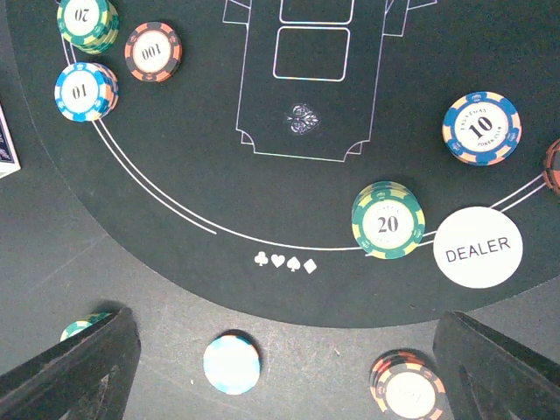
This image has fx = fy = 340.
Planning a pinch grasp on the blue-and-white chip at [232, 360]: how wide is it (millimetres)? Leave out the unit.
40

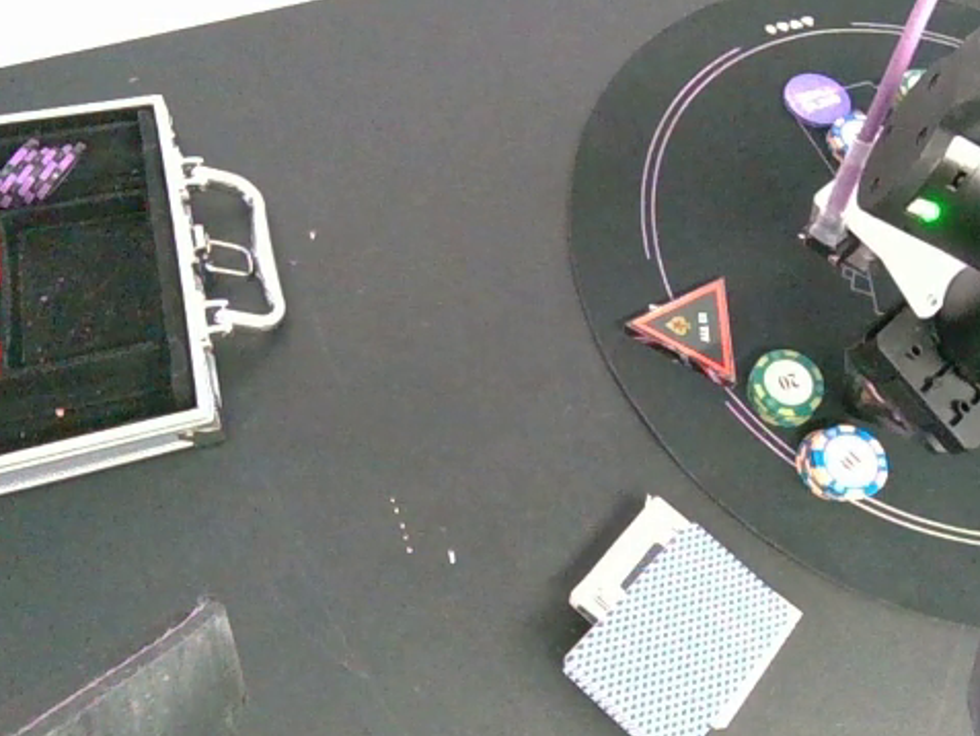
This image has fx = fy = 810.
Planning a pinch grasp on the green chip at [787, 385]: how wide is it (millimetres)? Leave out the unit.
41

